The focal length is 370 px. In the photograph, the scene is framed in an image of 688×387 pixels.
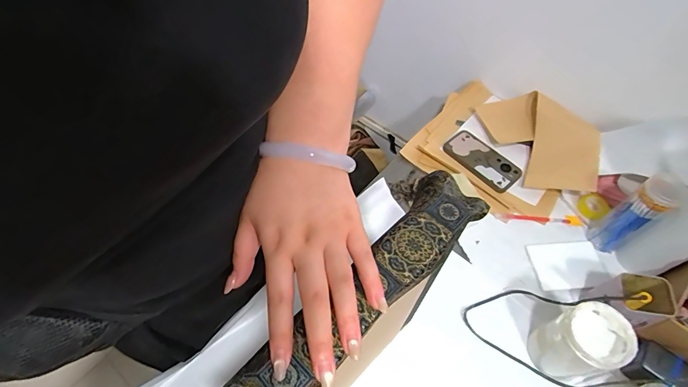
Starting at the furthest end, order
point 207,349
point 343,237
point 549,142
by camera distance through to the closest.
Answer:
point 549,142
point 207,349
point 343,237

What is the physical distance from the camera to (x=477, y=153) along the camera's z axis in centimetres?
79.5

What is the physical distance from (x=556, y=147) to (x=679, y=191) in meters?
0.224

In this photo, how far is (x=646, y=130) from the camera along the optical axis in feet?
2.286

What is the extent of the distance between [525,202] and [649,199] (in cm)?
20.0

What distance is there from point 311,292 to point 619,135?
759 millimetres

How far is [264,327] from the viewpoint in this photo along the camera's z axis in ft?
2.005

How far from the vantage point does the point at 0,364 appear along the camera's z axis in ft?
1.103

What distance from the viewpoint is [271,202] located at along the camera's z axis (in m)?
0.293

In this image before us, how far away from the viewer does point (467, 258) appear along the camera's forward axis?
678 mm

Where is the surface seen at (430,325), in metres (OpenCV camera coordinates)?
(0.145, 0.222, 0.628)

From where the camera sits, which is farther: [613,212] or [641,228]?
[613,212]

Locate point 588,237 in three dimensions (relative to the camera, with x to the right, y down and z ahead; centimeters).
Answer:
(45.3, 8.1, 69.1)

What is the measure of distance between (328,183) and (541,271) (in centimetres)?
53.2

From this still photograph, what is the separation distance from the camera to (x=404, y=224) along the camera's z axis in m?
0.324

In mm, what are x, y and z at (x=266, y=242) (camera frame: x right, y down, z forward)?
(-59, 38, 286)

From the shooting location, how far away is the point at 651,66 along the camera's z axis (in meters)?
0.636

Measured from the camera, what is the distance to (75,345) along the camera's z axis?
0.344m

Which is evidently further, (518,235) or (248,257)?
(518,235)

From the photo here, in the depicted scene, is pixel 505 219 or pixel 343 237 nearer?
pixel 343 237

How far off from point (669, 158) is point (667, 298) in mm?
312

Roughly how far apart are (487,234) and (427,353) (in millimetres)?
246

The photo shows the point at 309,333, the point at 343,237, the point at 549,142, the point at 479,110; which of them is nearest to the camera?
the point at 309,333
